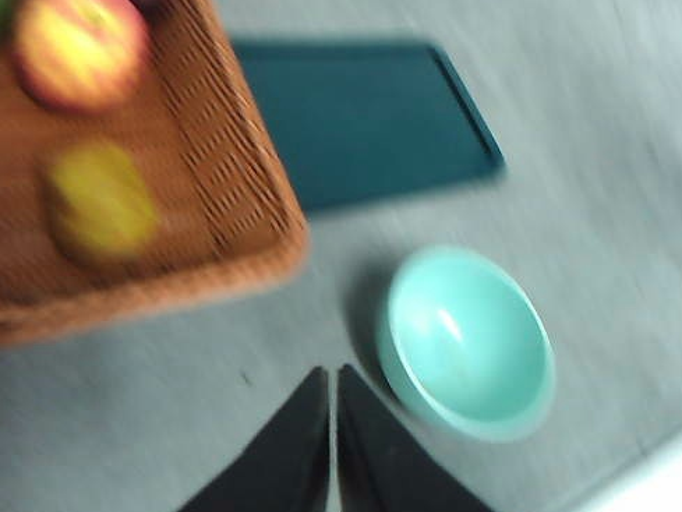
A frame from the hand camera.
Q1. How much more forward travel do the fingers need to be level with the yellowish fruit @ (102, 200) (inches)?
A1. about 8.2 inches

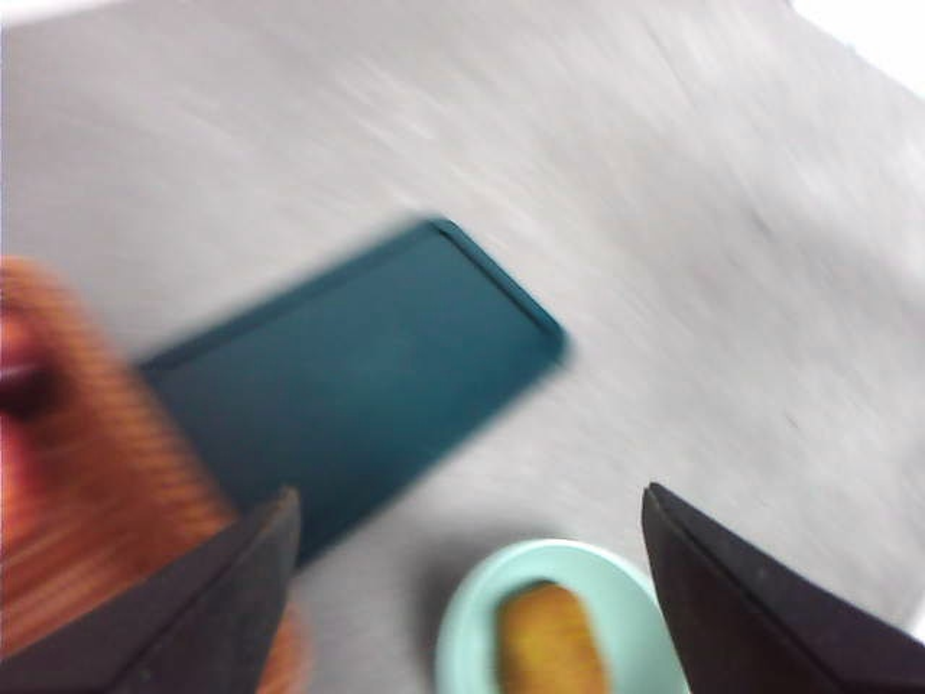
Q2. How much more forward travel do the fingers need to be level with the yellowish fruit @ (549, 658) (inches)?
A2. about 5.5 inches

